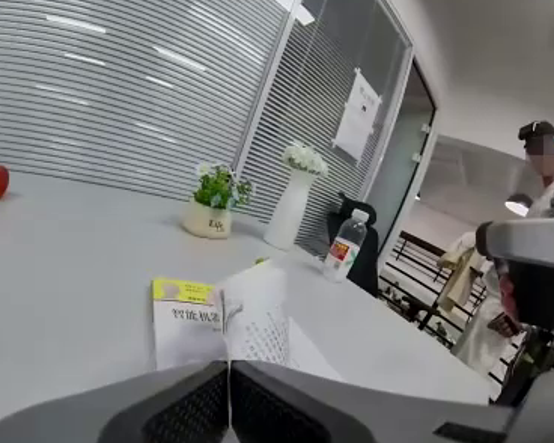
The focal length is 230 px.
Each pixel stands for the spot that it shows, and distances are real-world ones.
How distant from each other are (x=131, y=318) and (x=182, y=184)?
30.35 inches

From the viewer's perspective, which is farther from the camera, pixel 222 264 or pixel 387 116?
pixel 387 116

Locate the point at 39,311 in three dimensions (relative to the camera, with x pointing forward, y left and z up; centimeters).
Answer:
(13.3, 22.3, -8.2)

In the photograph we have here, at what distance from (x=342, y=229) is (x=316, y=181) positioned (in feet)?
2.747

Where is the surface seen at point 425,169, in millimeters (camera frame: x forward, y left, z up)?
(2469, -1702, 611)

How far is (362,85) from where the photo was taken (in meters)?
1.362

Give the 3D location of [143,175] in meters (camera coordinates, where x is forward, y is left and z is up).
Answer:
(0.761, 0.494, 0.186)

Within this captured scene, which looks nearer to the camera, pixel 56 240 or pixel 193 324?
pixel 193 324

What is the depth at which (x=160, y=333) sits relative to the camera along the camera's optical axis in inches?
7.01

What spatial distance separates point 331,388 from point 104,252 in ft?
1.163

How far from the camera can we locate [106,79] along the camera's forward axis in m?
0.567

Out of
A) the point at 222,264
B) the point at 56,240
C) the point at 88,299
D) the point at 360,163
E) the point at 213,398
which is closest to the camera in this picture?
the point at 213,398

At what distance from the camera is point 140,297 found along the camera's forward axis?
0.748 ft

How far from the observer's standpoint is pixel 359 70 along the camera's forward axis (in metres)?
1.314

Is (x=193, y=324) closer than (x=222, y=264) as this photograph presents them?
Yes

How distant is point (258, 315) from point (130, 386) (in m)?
0.086

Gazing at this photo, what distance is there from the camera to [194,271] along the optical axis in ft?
1.137

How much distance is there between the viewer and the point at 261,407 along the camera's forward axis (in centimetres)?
7.4

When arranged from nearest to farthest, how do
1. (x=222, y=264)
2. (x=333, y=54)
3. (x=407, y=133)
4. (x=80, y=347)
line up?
(x=80, y=347)
(x=222, y=264)
(x=333, y=54)
(x=407, y=133)

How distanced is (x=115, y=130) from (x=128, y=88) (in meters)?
0.156

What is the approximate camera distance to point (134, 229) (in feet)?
1.353

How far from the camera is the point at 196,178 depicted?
2.977 ft

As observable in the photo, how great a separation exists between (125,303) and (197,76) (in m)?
0.872
